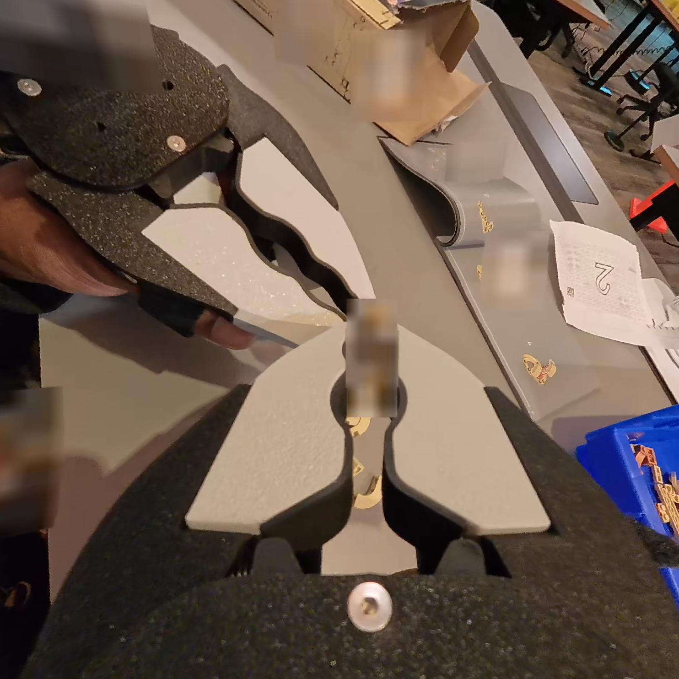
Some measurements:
> Estimate the camera's range to the spot at (537, 27). Give it in centimeters. A rough figure will do.
212 centimetres or so.
> Given 68 centimetres, is the spot at (309, 86) nearer the camera than that? Reply YES or NO.
YES
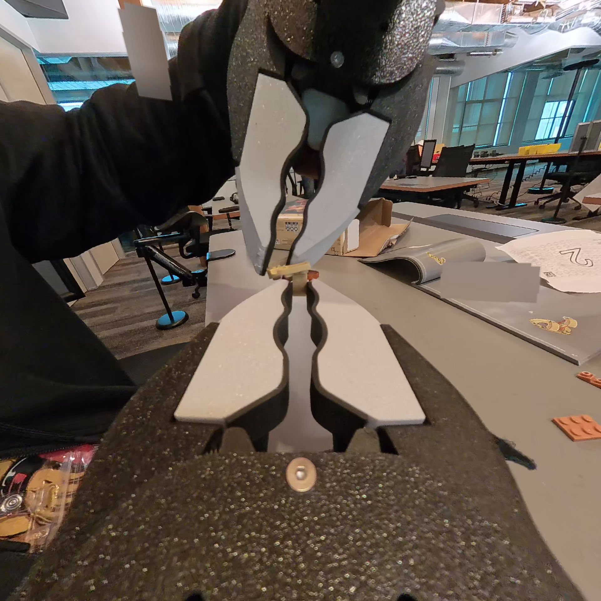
> Estimate the camera's range to the spot at (542, 463). Give it in centimeters. A rough figure will do.
16 centimetres or so.
> Given 45 centimetres, is the spot at (160, 133) nearer the camera than that? Reply YES or NO.
YES
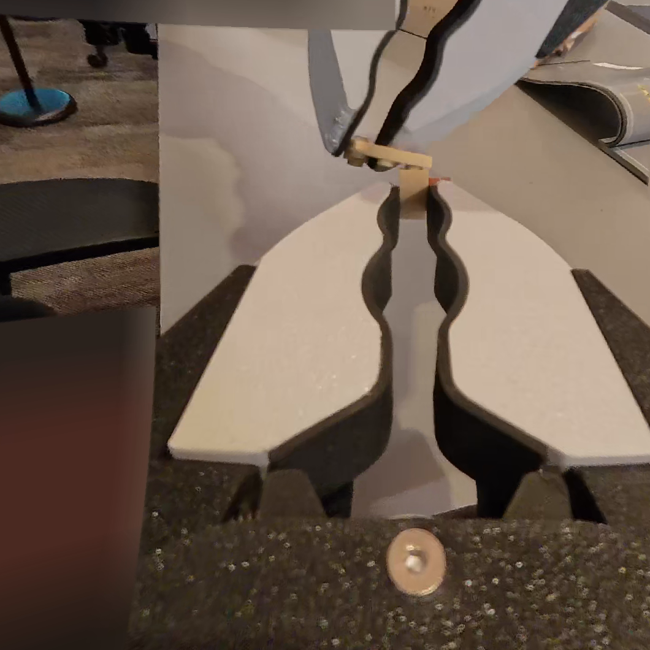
> Estimate the camera's range to the spot at (286, 69). Give it in centimeters. A rough figure will do.
38 centimetres or so.
> Given 4 centimetres, is the spot at (584, 479) nearer the camera than that? Reply YES or NO.
NO
